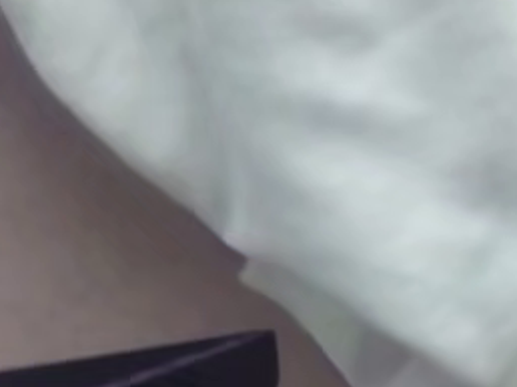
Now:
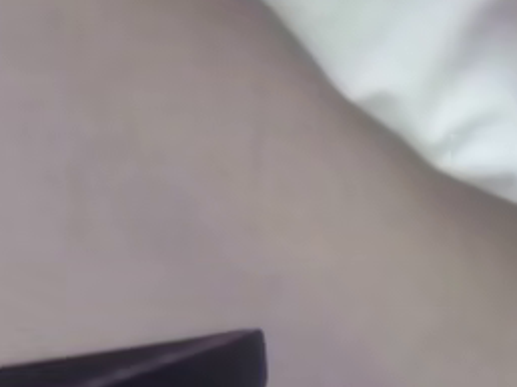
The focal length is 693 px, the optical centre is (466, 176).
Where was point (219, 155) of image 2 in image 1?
out of view
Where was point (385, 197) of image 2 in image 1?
out of view
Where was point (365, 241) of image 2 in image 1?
out of view
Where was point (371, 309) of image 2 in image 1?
out of view
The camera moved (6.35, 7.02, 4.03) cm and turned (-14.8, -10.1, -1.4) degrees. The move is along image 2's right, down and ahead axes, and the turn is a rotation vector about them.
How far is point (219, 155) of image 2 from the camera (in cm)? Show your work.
Match in image 1: out of view, so can't triangulate
Depth by eye ≈ 15.7 cm
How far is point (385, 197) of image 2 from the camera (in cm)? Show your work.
Match in image 1: out of view, so can't triangulate
Depth by eye ≈ 17.6 cm
